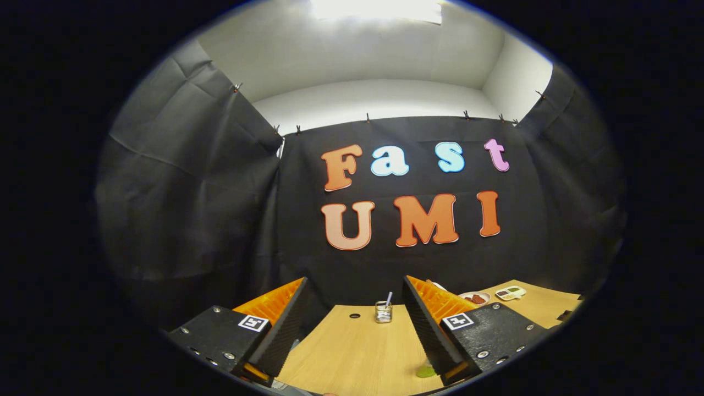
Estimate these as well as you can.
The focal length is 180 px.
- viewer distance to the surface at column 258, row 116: 34.3 inches
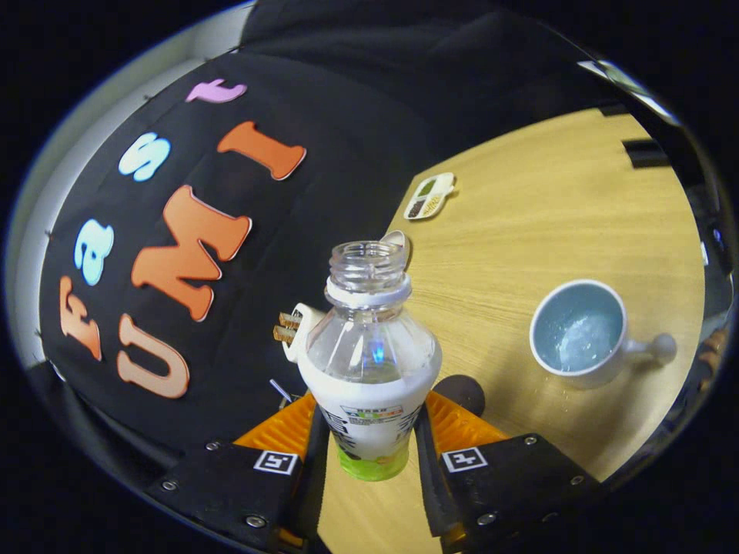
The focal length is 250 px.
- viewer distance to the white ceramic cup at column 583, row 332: 7.3 inches
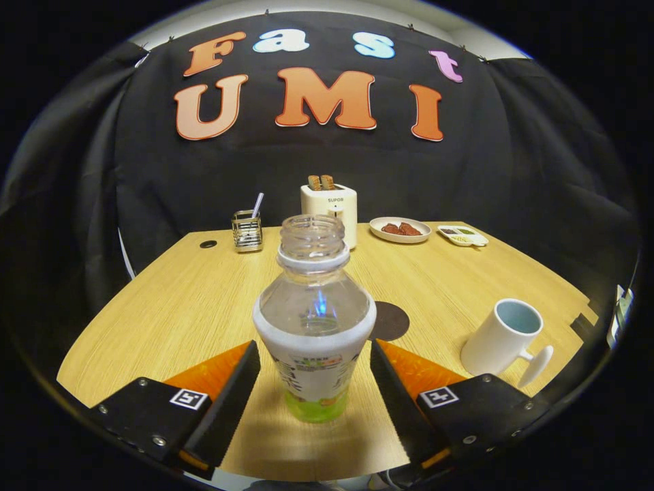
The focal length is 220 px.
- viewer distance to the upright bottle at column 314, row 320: 4.0 inches
